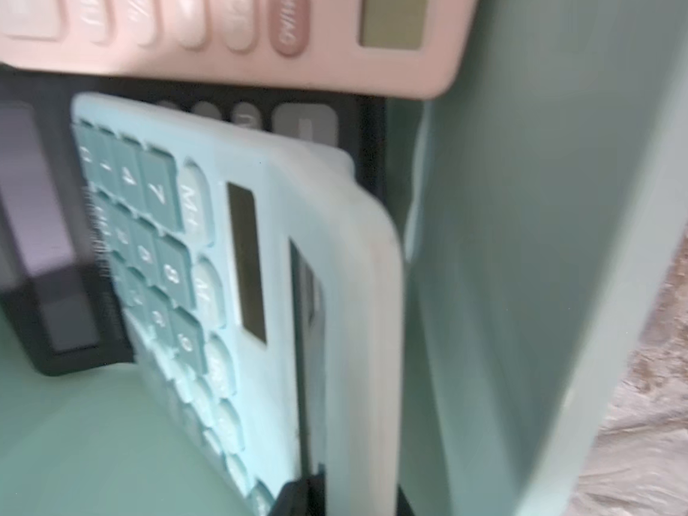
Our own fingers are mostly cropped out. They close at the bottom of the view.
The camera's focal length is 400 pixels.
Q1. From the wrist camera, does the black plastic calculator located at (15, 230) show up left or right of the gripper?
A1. left

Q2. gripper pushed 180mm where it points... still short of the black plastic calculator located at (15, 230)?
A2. no

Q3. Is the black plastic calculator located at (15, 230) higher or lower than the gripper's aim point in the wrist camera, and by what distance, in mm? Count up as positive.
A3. 34

